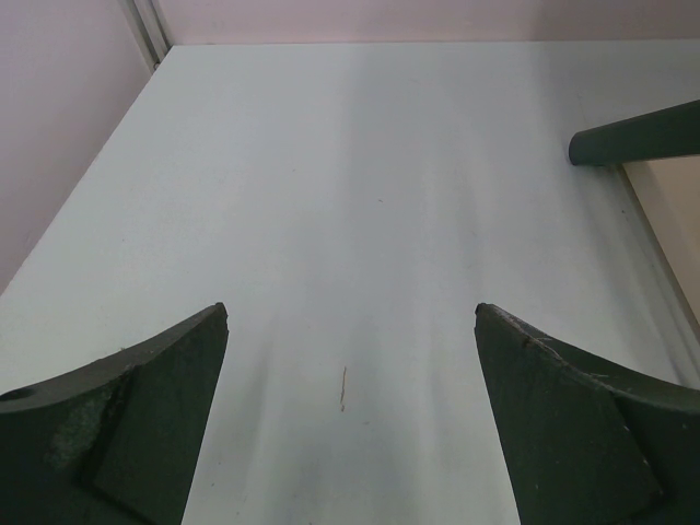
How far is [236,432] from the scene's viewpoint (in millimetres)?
216

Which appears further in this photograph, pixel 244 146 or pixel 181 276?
pixel 244 146

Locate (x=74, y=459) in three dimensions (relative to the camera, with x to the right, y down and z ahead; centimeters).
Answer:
(-4.6, 3.2, 6.8)

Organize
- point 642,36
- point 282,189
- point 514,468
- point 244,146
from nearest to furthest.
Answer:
point 514,468, point 282,189, point 244,146, point 642,36

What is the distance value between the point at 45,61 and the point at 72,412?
1.349 feet

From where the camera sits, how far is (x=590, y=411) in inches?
2.98

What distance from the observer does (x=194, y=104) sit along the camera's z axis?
405 millimetres

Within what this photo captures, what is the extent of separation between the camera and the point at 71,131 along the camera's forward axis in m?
0.385

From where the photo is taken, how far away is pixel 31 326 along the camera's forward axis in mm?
260

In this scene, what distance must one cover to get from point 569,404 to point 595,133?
0.290m

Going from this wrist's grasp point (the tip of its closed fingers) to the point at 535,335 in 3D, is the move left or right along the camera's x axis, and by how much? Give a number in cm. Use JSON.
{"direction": "right", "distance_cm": 5.0}

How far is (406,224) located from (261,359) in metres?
0.135

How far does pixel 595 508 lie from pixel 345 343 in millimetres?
175

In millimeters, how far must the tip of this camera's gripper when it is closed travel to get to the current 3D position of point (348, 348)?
97

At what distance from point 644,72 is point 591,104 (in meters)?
0.089

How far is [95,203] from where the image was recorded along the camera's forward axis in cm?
32.7

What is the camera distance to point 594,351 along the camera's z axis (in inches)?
9.13

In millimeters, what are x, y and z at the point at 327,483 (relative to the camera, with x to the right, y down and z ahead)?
(-11, 103, 199)

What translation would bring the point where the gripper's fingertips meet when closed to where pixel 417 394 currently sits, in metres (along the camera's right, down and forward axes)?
(0.037, 0.050, 0.074)

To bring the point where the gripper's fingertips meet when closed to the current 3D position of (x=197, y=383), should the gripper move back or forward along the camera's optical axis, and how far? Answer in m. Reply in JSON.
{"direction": "back", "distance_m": 0.028}

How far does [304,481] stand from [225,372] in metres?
0.075

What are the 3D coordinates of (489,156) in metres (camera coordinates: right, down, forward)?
(0.112, -0.091, 0.339)

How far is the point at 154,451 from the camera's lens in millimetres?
96

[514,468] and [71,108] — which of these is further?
[71,108]

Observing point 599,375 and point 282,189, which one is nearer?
point 599,375

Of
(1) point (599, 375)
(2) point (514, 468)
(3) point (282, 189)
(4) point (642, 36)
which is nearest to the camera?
(1) point (599, 375)

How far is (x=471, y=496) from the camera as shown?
19.3 centimetres
